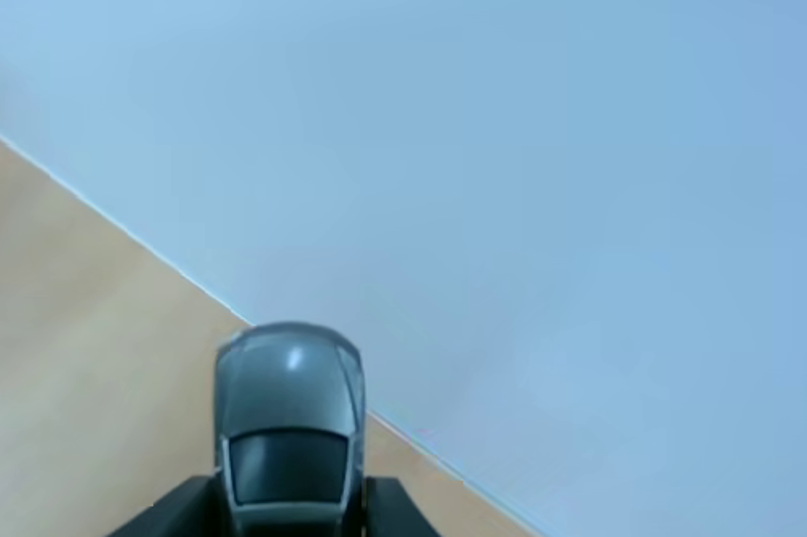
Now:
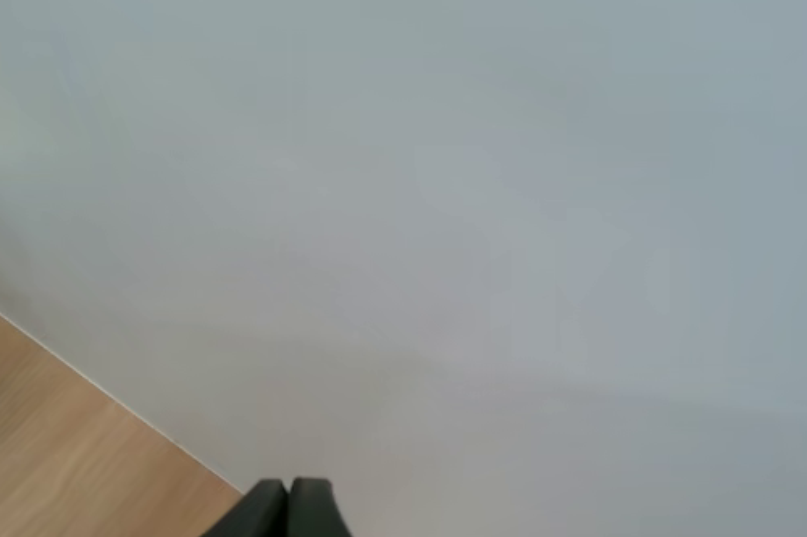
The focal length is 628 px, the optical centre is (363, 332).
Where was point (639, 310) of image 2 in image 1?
out of view
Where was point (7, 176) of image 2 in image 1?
out of view
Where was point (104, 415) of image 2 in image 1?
[151, 292]
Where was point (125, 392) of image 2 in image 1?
[181, 257]
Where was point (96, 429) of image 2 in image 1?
[138, 313]
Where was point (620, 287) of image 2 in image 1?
out of view
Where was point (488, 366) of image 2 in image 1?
out of view
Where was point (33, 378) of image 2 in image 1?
[47, 234]
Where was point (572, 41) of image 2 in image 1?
out of view
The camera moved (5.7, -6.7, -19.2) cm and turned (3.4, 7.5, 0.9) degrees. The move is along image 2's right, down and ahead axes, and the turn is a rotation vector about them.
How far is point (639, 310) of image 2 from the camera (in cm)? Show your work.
Same point in image 1: out of view, so can't triangulate
Depth ~ 22.3 cm
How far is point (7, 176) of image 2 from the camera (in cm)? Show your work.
Same point in image 1: out of view, so can't triangulate
Depth ~ 37.2 cm
